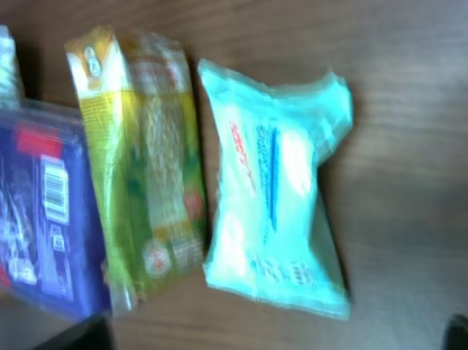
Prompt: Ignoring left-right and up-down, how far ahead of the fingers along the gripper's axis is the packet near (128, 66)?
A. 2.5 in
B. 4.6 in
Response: B

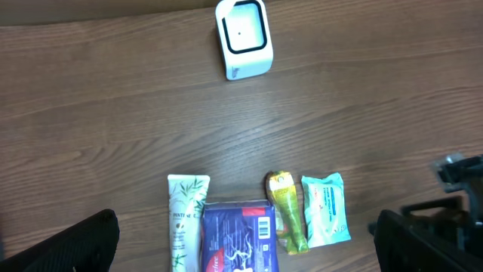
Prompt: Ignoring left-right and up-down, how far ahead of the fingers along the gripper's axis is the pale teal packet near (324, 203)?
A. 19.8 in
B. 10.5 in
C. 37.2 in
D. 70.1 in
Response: B

